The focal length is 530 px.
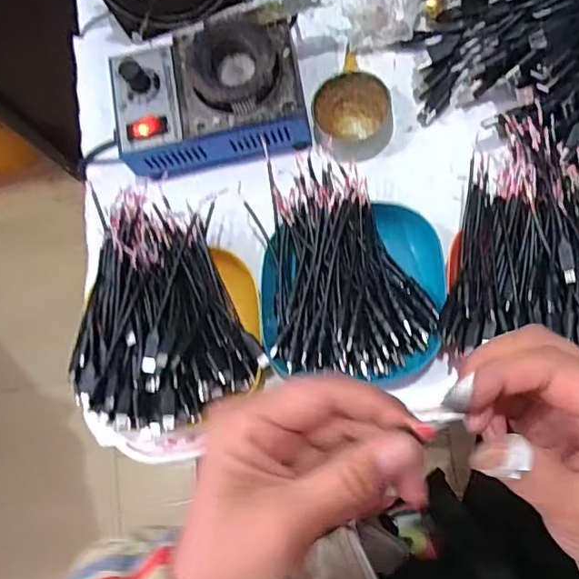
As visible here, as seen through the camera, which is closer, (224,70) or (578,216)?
(578,216)

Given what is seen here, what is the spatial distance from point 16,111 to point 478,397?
96.1 cm

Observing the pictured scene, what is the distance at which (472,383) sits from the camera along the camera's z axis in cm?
19.1

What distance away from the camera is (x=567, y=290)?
1.104 feet

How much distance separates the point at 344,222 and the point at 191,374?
152mm

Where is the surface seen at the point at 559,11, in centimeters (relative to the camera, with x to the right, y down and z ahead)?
(21.4, -21.4, 42.5)

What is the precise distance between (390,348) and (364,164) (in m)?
0.171

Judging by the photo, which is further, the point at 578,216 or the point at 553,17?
the point at 553,17

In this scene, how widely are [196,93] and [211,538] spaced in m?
0.362

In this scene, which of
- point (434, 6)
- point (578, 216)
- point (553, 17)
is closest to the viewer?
point (578, 216)

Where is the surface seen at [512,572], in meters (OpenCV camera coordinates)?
(0.173, 0.221, 0.361)

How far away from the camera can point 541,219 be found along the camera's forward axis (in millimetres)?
357

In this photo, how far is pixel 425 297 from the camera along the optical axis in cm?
39.1

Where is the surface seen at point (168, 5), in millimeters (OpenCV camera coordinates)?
(-92, -231, 528)

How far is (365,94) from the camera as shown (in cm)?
46.7

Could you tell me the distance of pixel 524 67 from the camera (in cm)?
41.2

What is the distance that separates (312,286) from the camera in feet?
1.296

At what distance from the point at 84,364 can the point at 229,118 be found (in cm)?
21.5

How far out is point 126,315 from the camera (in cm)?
41.3

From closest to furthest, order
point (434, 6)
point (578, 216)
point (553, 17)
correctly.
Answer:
point (578, 216) < point (553, 17) < point (434, 6)

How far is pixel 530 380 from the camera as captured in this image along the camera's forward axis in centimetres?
18.9

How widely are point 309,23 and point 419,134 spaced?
148mm
